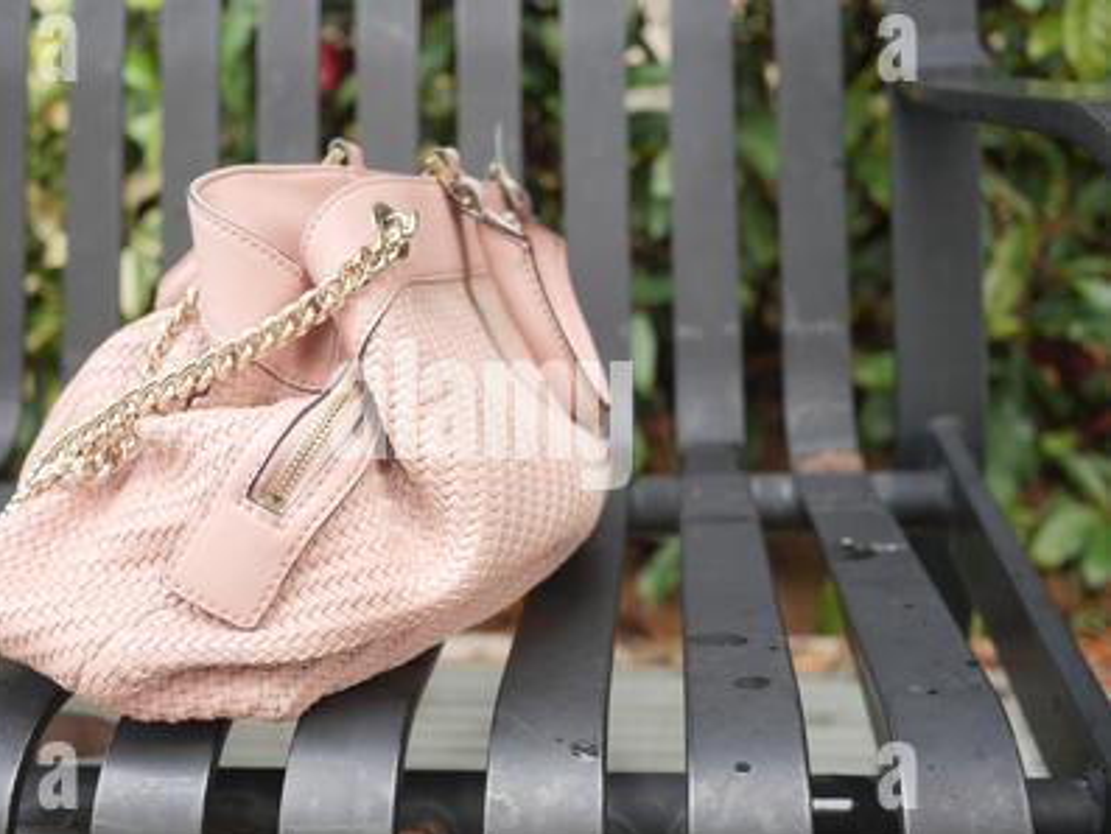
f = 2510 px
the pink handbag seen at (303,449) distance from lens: 122 cm.
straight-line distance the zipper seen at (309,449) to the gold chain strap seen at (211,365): 10 cm.
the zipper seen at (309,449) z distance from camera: 122 cm.
